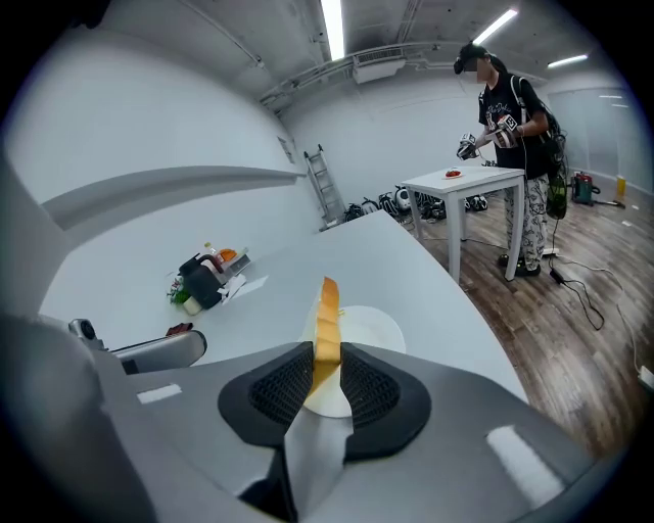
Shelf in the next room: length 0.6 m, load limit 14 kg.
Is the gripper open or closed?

The gripper is mostly closed, with its jaws pinched around something thin and orange.

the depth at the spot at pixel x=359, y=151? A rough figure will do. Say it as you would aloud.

Two hundred sixty-one centimetres.

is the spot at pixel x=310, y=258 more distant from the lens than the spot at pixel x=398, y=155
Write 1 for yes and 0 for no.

0

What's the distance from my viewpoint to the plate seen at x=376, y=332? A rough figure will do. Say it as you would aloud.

Nineteen centimetres.

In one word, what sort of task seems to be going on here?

Manipulation

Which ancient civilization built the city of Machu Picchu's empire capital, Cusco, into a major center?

The Inca built Cusco into the capital of their empire.

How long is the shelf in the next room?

The shelf in the next room is 0.6 m long.

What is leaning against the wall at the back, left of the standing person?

A ladder

